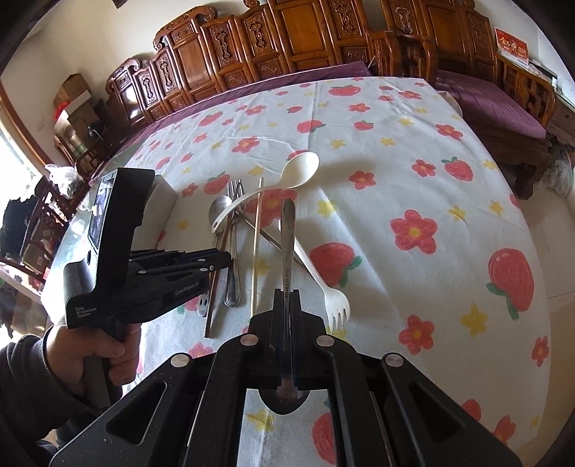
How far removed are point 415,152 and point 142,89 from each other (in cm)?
185.5

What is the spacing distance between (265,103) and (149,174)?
1.598ft

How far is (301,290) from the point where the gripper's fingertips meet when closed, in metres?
0.088

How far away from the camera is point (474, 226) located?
18.8cm

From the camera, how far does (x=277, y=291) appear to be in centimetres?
11.8

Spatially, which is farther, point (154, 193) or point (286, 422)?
point (154, 193)

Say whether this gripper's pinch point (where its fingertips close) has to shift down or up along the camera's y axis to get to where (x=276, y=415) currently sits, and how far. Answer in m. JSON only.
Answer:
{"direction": "down", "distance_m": 0.120}

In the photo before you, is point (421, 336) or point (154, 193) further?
point (154, 193)

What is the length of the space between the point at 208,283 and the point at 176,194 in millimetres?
273

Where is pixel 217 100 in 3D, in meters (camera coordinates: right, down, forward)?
(-0.382, -0.788, 1.007)

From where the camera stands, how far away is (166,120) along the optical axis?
1168 mm

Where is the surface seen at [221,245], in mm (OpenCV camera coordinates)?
(-82, 4, 272)

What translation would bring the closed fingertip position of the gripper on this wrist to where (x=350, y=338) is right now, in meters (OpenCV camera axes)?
(0.056, 0.049, 0.049)

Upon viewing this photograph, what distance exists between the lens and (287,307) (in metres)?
0.107

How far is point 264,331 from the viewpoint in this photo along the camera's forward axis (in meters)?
0.090

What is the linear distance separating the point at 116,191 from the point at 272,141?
1.045 feet

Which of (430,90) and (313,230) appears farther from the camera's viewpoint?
(430,90)

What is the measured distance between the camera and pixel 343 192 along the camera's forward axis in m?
0.266

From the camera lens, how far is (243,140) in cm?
40.8

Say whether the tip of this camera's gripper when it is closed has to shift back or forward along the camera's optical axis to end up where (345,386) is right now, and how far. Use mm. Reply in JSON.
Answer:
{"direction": "back", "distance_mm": 74}

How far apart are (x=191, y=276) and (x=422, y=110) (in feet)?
1.594

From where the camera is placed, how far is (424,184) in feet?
0.779

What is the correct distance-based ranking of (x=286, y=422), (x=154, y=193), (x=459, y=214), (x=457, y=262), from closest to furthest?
(x=286, y=422), (x=457, y=262), (x=459, y=214), (x=154, y=193)

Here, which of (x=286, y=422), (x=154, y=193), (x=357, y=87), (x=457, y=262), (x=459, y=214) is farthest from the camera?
(x=357, y=87)

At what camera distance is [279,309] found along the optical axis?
103 millimetres

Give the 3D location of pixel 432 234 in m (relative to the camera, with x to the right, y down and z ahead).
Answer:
(0.158, -0.008, 0.203)

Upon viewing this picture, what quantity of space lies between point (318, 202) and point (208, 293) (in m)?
0.172
